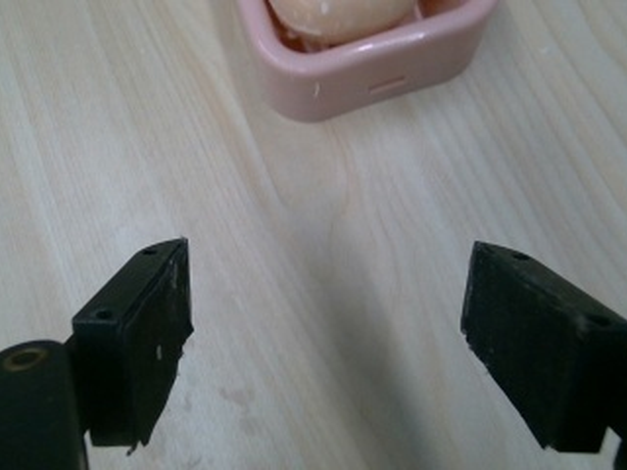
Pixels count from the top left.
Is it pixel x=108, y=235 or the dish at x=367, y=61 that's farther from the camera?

Looks like pixel x=108, y=235.

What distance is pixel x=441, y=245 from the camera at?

About 158 millimetres.

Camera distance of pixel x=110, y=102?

It's about 170 millimetres away.

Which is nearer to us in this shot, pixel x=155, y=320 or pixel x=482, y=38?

Pixel x=155, y=320 is closest.

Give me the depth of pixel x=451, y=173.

Approximately 162 millimetres.

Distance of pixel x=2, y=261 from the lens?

That's 161 millimetres.

